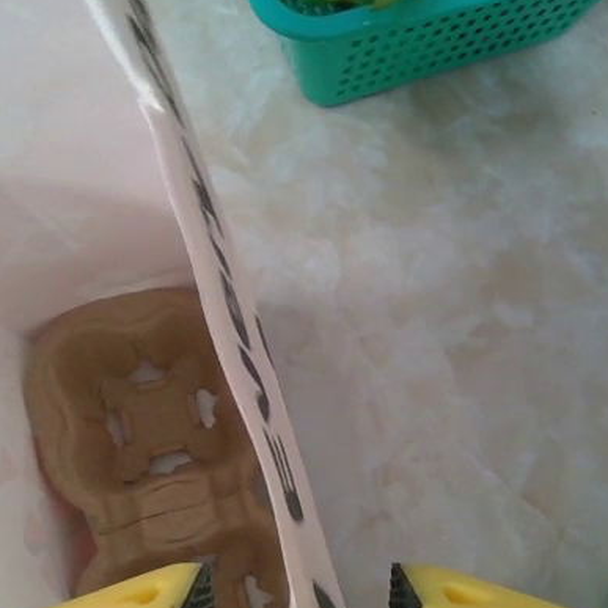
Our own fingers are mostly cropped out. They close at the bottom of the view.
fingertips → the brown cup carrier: 24.4 centimeters
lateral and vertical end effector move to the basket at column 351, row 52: Right by 2.8 centimeters, up by 7.8 centimeters
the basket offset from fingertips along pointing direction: 30.8 centimeters
